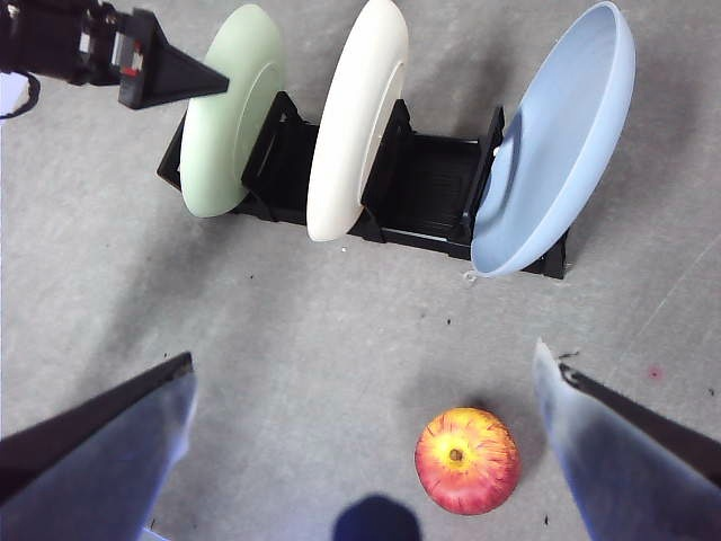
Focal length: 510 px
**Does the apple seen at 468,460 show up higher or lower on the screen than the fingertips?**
The apple seen at 468,460 is lower in the picture.

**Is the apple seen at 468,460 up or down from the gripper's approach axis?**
In the tool frame, the vertical direction toward the apple seen at 468,460 is down.

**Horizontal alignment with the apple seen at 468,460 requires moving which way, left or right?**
To grasp the apple seen at 468,460, the jaws have to slide right.

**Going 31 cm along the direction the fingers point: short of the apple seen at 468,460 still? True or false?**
false

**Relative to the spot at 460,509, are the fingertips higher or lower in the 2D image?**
The fingertips are higher in the 2D image.

